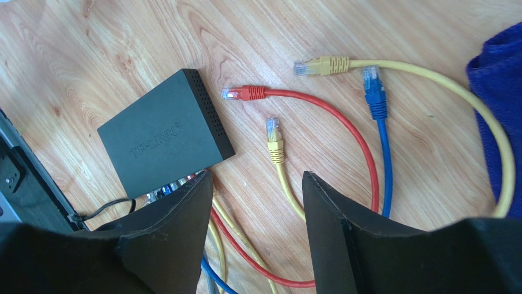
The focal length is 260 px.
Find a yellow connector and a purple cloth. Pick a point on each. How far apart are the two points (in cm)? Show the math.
Yellow connector: pixel (323, 65), depth ≈ 21.3 cm
Purple cloth: pixel (494, 68), depth ≈ 16.0 cm
Offset across the image ≈ 9.3 cm
Depth offset = 21.3 - 16.0 = 5.3 cm
Distance = √(offset across the image² + depth offset²) = √(9.3² + 5.3²) = 10.7 cm
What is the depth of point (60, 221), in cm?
46.0
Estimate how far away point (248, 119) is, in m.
0.267
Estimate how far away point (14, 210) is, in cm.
51.3
